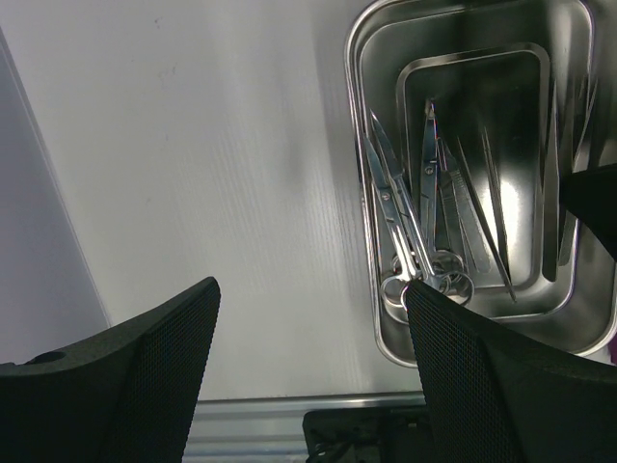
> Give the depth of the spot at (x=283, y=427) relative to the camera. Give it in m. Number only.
0.360
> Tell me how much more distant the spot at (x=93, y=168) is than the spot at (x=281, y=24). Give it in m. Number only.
0.049
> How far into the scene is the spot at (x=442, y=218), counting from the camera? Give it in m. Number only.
0.273
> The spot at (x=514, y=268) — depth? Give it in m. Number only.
0.281
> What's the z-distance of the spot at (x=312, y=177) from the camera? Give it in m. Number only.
0.278
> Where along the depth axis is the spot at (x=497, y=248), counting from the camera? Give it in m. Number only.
0.277
